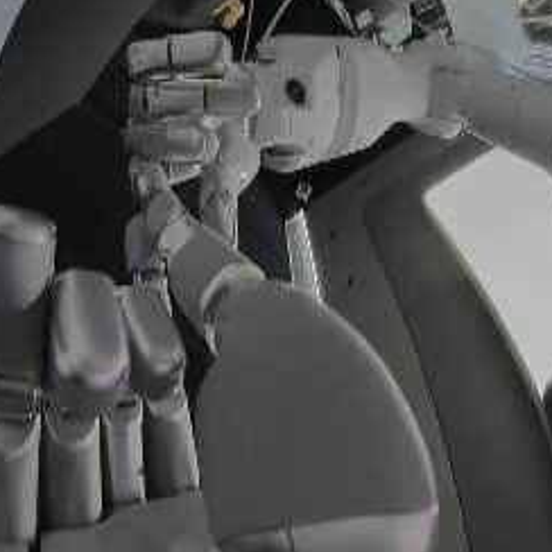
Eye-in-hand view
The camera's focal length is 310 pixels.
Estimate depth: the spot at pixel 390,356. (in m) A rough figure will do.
1.6
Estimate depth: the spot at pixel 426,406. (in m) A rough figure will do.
1.3
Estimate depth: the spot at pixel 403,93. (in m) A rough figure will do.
0.4
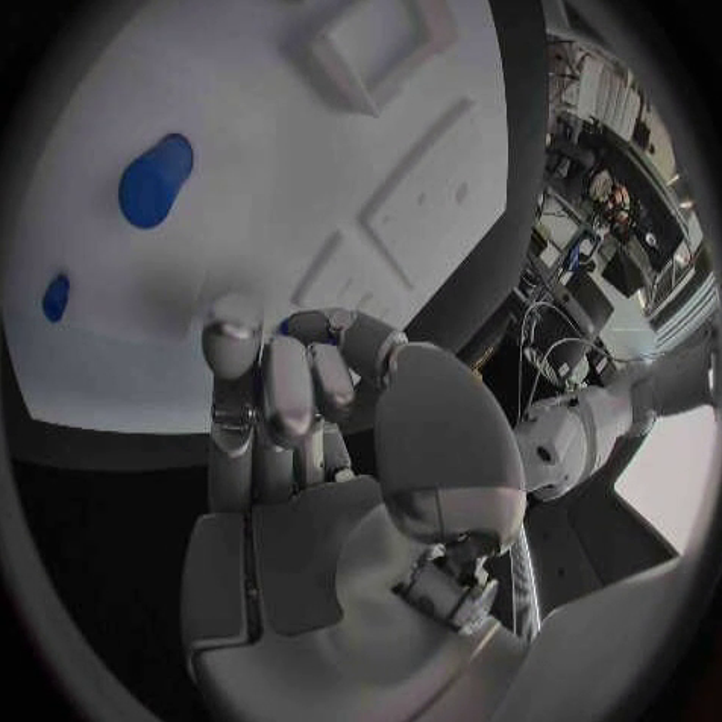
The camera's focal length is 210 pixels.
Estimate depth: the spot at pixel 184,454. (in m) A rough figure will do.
0.2
